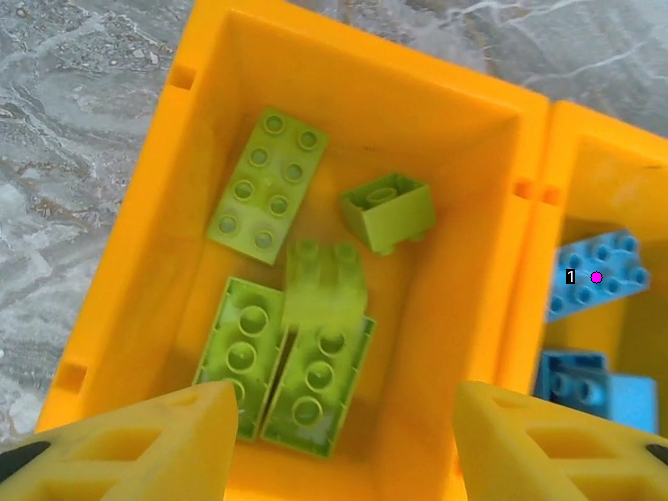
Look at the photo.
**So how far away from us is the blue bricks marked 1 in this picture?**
Somewhere near 19.5 cm.

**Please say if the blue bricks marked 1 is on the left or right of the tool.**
Right for the blue bricks marked 1.

